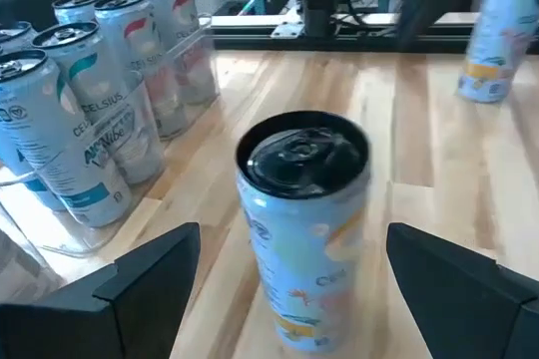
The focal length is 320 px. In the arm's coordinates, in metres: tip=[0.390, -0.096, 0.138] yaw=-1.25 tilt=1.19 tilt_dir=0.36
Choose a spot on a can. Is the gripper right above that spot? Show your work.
Can: pixel (307, 229)
Spot straight below the gripper: below the picture
Error right in the picture ≈ 0.003 m
Error up in the picture ≈ 0.005 m
Picture right, in the arm's axes = (cos(yaw), sin(yaw)) = (cos(-1.25), sin(-1.25)) = (0.315, -0.949)
Picture up, in the arm's axes = (-sin(yaw), cos(yaw)) = (0.949, 0.315)
Move = error right × picture right + error up × picture up = 0.003 × (0.315, -0.949) + 0.005 × (0.949, 0.315) = (0.006, -0.001) m
Goal = tip + move = (0.390, -0.096) + (0.006, -0.001) = (0.396, -0.097) m
Length of the move = √(0.006² + (-0.001)²) = 0.006 m
Lined up (within 0.02 m)? 0.006 < 0.02, so yes
